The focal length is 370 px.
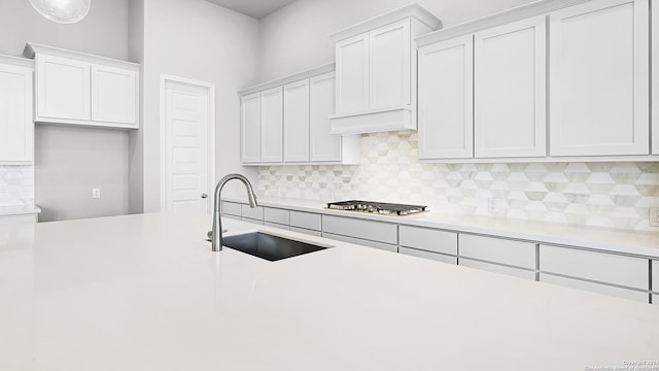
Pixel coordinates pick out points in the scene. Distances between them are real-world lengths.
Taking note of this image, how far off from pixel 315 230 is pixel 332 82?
5.02ft

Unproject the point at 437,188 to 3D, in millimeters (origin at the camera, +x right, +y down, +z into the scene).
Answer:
(956, 23, 3273)

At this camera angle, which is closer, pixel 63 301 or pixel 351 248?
pixel 63 301

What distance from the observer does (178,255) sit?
157cm

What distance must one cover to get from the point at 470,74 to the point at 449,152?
0.58 metres

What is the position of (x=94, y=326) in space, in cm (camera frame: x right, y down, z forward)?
(-56, 33, 88)

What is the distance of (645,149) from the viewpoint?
200 cm

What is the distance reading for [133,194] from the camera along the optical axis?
444 cm

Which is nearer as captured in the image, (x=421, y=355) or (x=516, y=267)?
(x=421, y=355)

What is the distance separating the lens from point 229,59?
502 cm

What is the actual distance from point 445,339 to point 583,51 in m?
2.20

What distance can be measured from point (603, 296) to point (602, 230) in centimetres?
159

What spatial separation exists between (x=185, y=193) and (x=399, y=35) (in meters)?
3.18

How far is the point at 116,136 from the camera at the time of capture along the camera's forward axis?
4.47m

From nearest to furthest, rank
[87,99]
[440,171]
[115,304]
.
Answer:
1. [115,304]
2. [440,171]
3. [87,99]

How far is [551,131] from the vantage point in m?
2.31

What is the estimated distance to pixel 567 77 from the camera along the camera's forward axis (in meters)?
2.25

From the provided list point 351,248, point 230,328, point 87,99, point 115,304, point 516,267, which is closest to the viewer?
point 230,328

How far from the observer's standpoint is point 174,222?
96.5 inches

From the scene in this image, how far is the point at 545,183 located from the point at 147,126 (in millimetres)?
4049

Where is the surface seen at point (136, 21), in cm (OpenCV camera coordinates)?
(-228, -194, 435)

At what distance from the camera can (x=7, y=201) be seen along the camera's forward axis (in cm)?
371

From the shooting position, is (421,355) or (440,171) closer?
(421,355)
